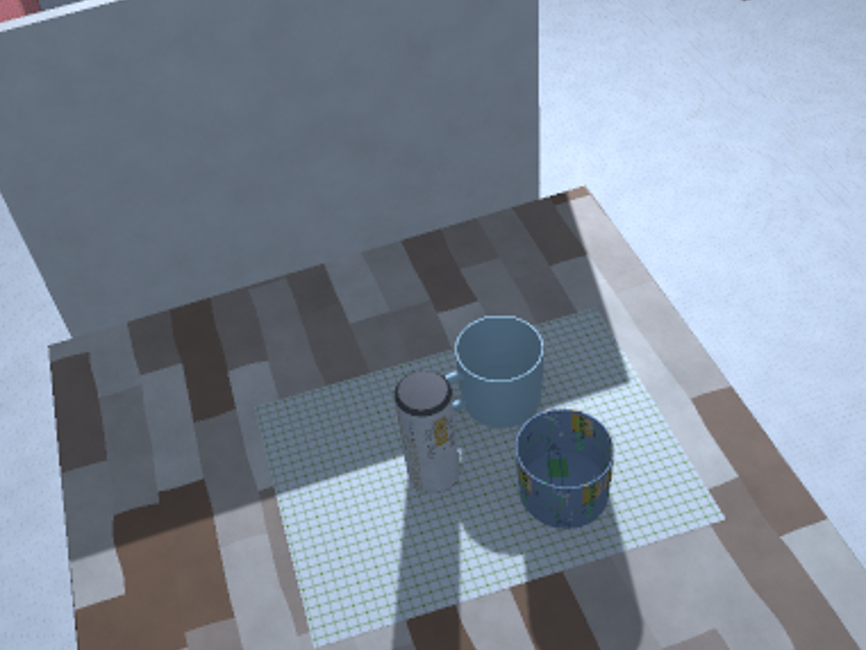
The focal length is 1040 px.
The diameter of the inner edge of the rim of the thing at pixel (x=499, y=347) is 8 cm.
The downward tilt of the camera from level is 48 deg.
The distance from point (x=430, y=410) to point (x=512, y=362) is 21 cm.
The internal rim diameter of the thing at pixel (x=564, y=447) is 9 cm.
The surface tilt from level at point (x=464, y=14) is 90 deg.
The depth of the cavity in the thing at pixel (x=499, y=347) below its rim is 8 cm.
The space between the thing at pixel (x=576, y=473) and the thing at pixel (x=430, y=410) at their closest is 6 cm.
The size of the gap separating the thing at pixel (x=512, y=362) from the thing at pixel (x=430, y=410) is 3 cm.
